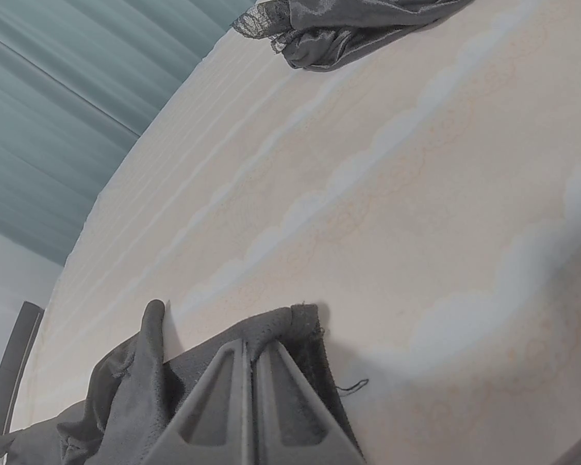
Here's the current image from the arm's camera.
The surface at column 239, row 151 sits 0.22m from the camera.
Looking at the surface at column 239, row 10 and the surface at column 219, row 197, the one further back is the surface at column 239, row 10.
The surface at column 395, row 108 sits 0.12m from the camera.
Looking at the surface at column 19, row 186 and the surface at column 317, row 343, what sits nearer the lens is the surface at column 317, row 343.
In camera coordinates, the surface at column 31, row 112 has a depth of 1.07m.
